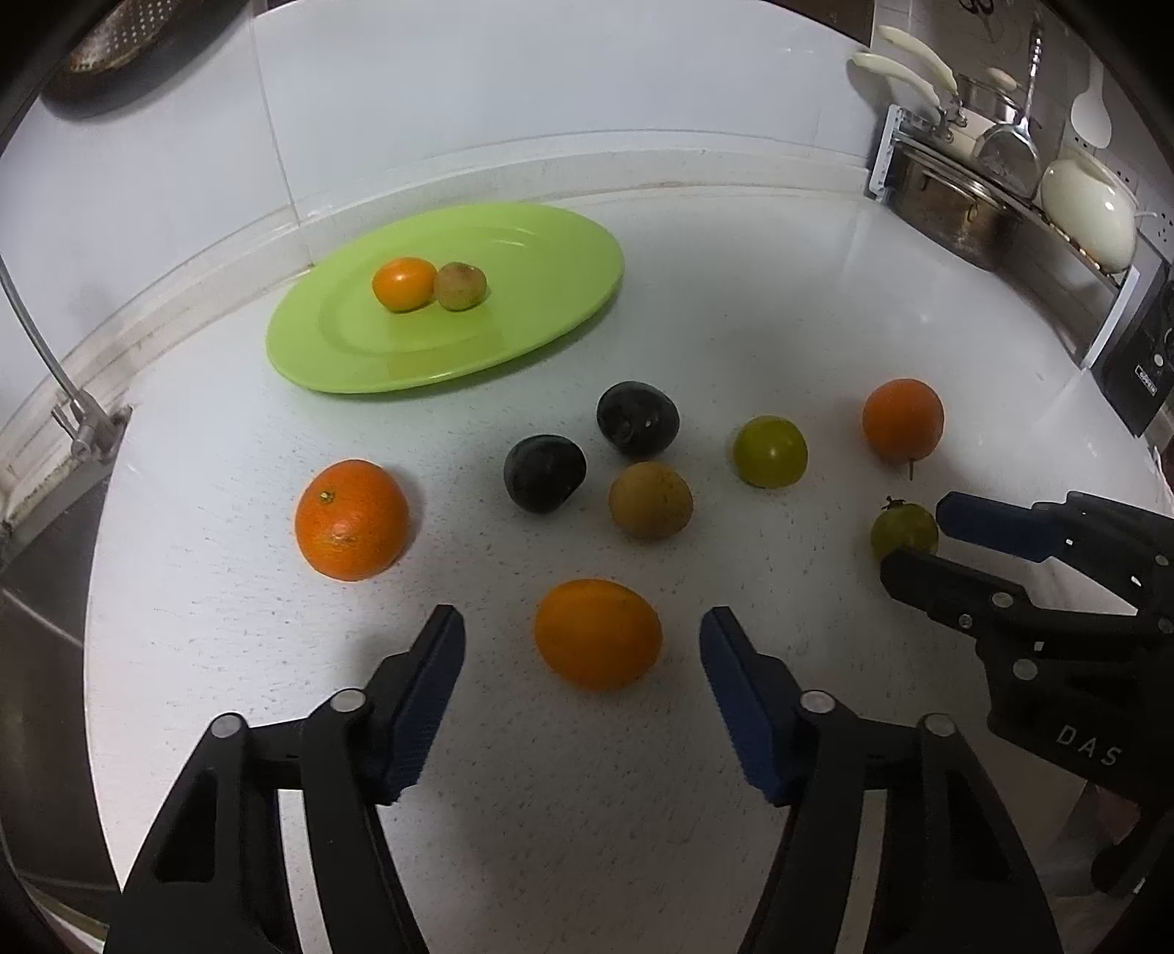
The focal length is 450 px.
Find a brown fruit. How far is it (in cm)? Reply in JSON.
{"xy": [650, 501], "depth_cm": 13.9}
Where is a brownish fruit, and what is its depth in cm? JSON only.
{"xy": [459, 287], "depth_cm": 21.0}
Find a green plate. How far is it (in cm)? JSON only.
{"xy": [557, 293], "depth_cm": 22.3}
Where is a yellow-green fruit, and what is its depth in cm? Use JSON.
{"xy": [771, 452], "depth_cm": 15.0}
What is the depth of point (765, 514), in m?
0.158
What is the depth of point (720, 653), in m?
0.094
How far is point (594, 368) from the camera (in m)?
0.203
